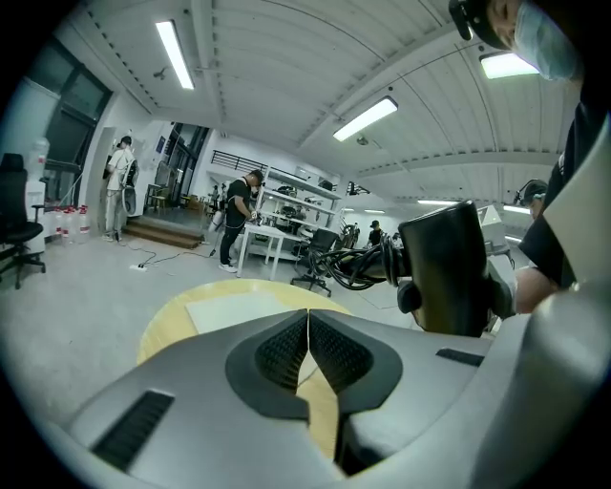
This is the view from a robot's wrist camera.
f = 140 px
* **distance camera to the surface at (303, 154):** 3693 millimeters
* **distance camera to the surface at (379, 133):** 2125 millimeters
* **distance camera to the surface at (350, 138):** 2565 millimeters
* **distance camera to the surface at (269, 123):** 2696 millimeters
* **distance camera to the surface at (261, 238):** 3742 millimeters
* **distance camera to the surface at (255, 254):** 3363 millimeters
